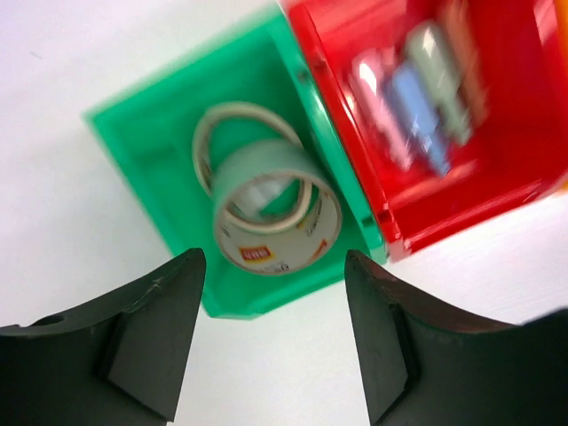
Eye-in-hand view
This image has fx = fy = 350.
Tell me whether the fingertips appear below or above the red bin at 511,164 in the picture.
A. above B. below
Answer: B
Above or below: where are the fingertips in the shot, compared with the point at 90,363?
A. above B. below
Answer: A
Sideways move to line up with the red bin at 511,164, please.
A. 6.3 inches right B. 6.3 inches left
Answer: A
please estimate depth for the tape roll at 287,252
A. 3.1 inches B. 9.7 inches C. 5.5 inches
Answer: B
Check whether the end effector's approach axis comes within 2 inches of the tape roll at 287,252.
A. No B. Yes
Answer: A
